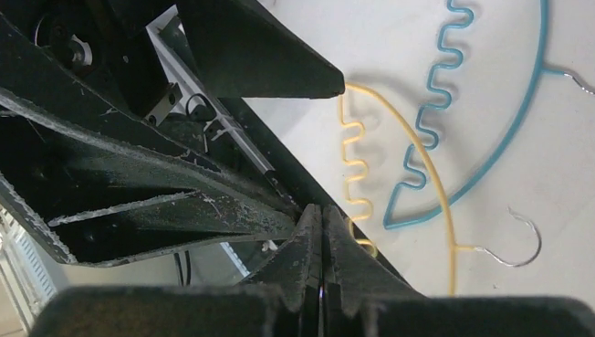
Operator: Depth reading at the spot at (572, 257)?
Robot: 37.4 centimeters.
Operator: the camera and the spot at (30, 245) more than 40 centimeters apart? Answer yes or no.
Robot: Yes.
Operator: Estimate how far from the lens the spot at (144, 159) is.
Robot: 11.7 centimeters.
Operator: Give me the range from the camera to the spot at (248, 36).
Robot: 19.3 centimeters.
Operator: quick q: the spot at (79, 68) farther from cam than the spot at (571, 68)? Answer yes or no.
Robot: No.
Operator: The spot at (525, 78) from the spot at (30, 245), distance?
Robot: 87.2 centimeters.
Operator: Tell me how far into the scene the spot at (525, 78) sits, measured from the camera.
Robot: 40.3 centimeters.
